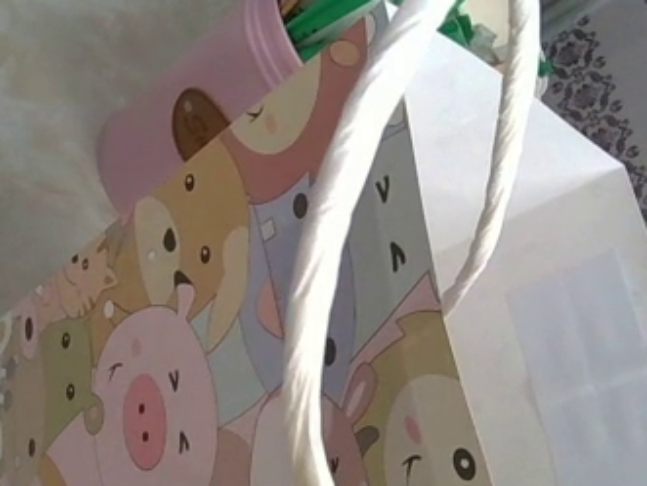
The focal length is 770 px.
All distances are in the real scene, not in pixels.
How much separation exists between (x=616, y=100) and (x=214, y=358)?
0.814 m

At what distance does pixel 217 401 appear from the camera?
0.567ft

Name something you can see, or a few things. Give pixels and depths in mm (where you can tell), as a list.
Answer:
- pink cup (196, 137)
- bag (577, 410): 245 mm

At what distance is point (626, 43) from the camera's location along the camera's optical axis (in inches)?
34.90

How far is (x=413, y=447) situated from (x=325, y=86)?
0.077 meters

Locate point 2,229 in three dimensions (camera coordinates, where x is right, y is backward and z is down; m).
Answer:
(-0.160, -0.385, -0.007)

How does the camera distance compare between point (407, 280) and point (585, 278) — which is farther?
point (585, 278)

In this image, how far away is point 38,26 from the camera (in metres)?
0.456

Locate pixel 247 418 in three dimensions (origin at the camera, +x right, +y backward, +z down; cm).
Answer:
(-1.6, -16.4, 3.8)

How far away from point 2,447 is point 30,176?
0.185m

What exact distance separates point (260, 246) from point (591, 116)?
812 mm

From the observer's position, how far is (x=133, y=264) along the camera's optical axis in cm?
21.5

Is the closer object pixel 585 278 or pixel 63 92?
pixel 585 278

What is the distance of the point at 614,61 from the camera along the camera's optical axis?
0.893 m

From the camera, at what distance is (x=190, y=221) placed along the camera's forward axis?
0.643 ft

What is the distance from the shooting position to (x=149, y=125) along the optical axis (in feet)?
1.356

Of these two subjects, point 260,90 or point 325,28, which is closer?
point 325,28

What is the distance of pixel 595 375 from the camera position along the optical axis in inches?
9.53
